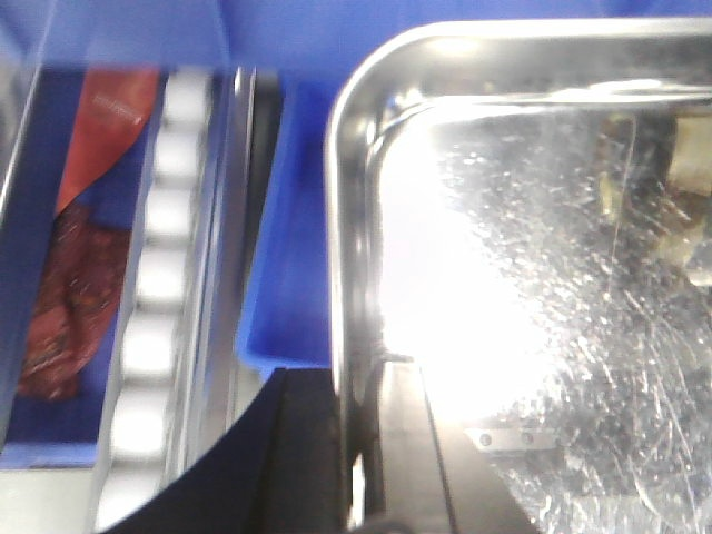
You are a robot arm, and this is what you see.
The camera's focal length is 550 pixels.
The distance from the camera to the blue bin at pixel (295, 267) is 552 millimeters.
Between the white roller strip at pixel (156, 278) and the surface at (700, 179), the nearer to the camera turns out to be the surface at (700, 179).
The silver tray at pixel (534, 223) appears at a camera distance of 164 millimeters.
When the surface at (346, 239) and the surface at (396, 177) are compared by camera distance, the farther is the surface at (396, 177).
